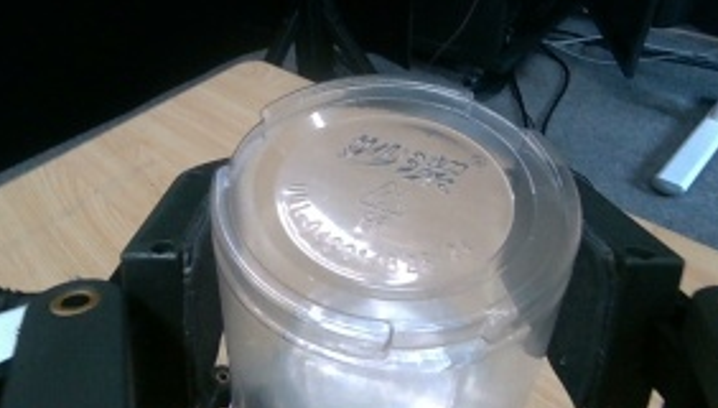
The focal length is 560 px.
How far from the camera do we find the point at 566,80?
1.740m

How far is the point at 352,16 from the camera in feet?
5.110

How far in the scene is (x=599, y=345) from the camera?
3.24 inches

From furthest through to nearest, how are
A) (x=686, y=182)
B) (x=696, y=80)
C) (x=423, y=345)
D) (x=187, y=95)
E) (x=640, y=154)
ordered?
(x=696, y=80) > (x=640, y=154) > (x=686, y=182) > (x=187, y=95) > (x=423, y=345)

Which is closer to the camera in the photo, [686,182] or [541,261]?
[541,261]

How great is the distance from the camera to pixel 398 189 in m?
0.087

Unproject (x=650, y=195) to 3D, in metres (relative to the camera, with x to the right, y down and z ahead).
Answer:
(0.680, -0.022, 1.348)

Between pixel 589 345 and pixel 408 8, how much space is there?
4.950 feet

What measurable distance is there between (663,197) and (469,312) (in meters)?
1.438

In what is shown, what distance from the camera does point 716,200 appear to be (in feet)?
4.352

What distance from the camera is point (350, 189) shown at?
0.285ft

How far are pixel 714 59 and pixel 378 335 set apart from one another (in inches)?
81.68

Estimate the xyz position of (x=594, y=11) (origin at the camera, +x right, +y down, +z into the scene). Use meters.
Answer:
(0.744, -0.612, 1.785)

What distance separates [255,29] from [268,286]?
1.438 m

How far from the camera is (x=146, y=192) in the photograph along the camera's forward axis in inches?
17.80

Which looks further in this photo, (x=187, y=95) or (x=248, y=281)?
(x=187, y=95)

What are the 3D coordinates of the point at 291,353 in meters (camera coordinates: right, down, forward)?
(-0.009, 0.020, 0.077)

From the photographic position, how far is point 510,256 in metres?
0.080

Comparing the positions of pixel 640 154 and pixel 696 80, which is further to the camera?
pixel 696 80

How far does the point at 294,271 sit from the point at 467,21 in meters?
1.547

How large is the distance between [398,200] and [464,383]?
28 millimetres

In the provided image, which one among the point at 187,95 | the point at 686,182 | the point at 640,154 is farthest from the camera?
the point at 640,154

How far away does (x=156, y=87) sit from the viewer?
3.948 feet
